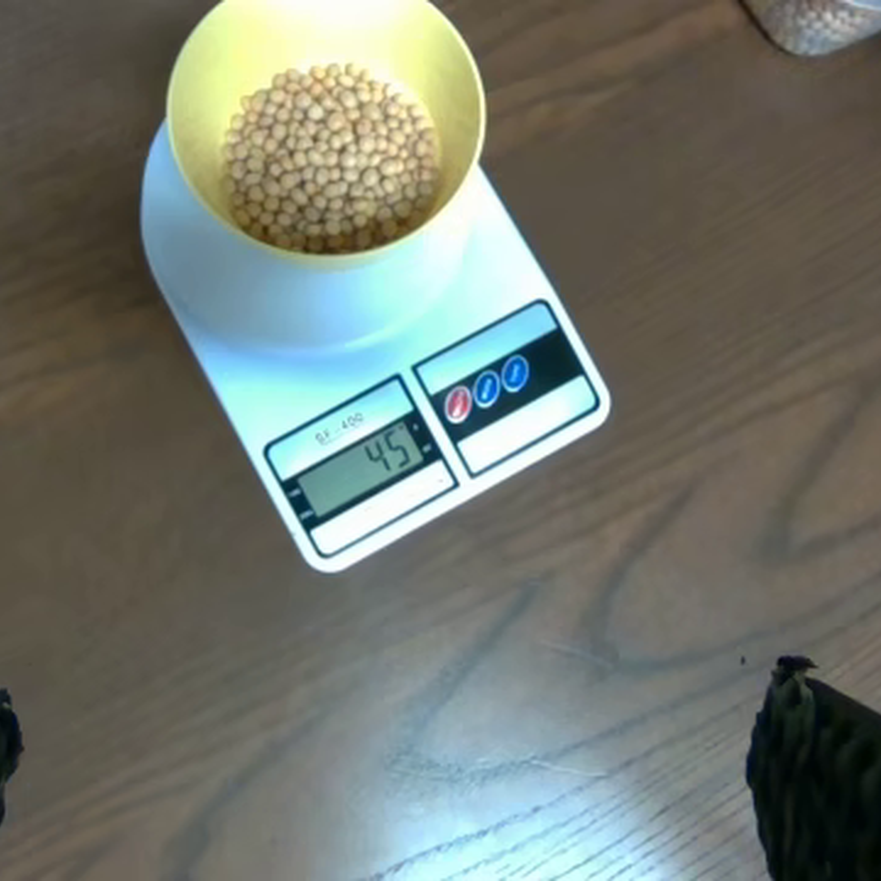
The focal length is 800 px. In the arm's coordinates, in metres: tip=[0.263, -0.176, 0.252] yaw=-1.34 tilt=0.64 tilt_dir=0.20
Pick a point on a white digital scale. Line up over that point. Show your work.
White digital scale: pixel (397, 417)
Spot straight below the gripper: (370, 625)
Gap right in the picture ≈ 0.009 m
Gap up in the picture ≈ 0.088 m
Picture right, in the arm's axes = (cos(yaw), sin(yaw)) = (cos(-1.34), sin(-1.34)) = (0.229, -0.973)
Picture up, in the arm's axes = (-sin(yaw), cos(yaw)) = (0.973, 0.229)
Move = gap right × picture right + gap up × picture up = 0.009 × (0.229, -0.973) + 0.088 × (0.973, 0.229) = (0.088, 0.011) m
Goal = tip + move = (0.263, -0.176) + (0.088, 0.011) = (0.351, -0.165) m
Distance to move = √(0.088² + 0.011²) = 0.089 m
Lined up to begin with (within 0.02 m)? 0.089 ≥ 0.02, so no
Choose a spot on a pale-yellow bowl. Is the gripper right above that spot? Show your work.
Pale-yellow bowl: pixel (289, 40)
Spot straight below the gripper: (370, 625)
Gap right in the picture ≈ -0.039 m
Gap up in the picture ≈ 0.238 m
Picture right, in the arm's axes = (cos(yaw), sin(yaw)) = (cos(-1.34), sin(-1.34)) = (0.229, -0.973)
Picture up, in the arm's axes = (-sin(yaw), cos(yaw)) = (0.973, 0.229)
Move = gap right × picture right + gap up × picture up = -0.039 × (0.229, -0.973) + 0.238 × (0.973, 0.229) = (0.223, 0.092) m
Goal = tip + move = (0.263, -0.176) + (0.223, 0.092) = (0.486, -0.084) m
Distance to move = √(0.223² + 0.092²) = 0.241 m
Lined up (within 0.02 m)? 0.241 ≥ 0.02, so no
